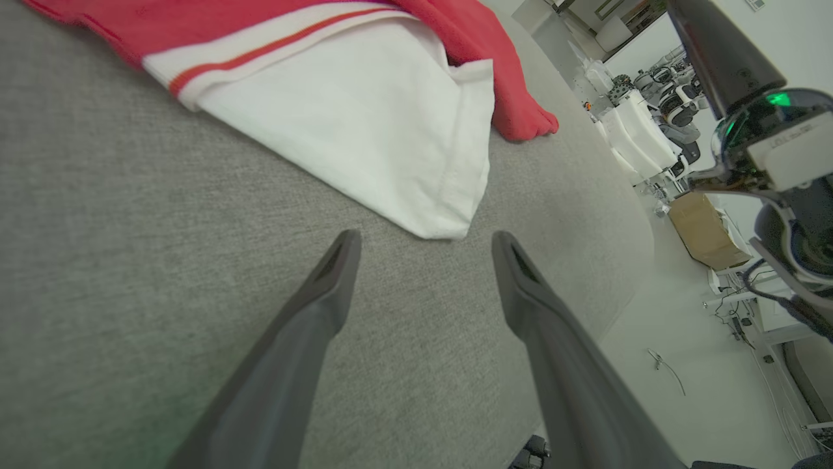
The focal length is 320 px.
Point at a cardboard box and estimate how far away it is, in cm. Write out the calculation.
Pixel: (712, 248)
Opposite edges: (678, 199), (729, 267)
Size in the image = √((729 - 678)² + (267 - 199)²) = 85 px
True size ≈ 58.1 cm
Distance from the camera = focal length · true size / size in the image = 320 · 58.1 / 85 = 218.7 cm
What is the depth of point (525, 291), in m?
0.076
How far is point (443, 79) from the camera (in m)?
0.168
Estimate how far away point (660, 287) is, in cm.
144.5
